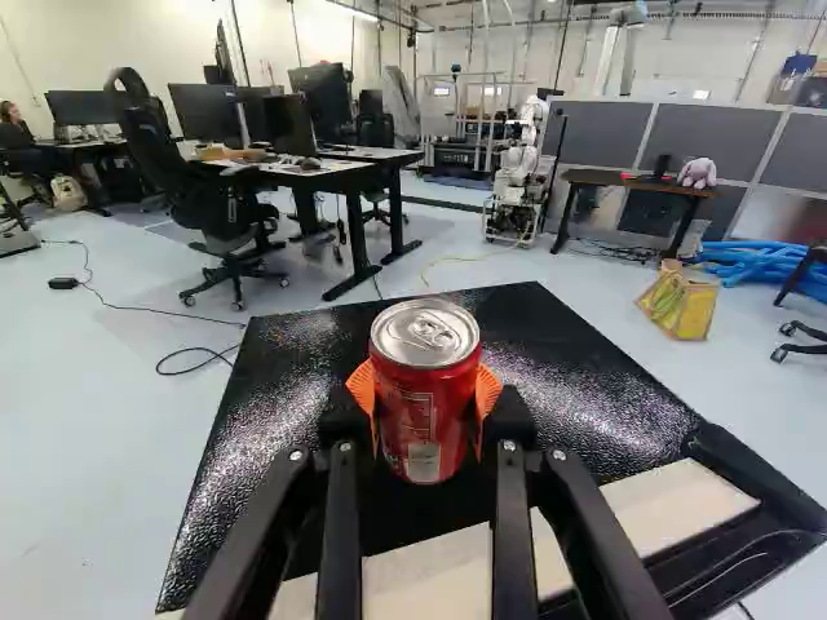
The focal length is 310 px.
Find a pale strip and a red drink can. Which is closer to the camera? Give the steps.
Pale strip: at (685, 501), depth ≈ 23.5 cm
Red drink can: at (411, 413), depth ≈ 16.0 cm
Comparison: 16.0 < 23.5
Closer to the camera: red drink can
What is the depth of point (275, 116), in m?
1.857
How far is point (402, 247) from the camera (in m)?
2.633
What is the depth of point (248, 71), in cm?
474.7
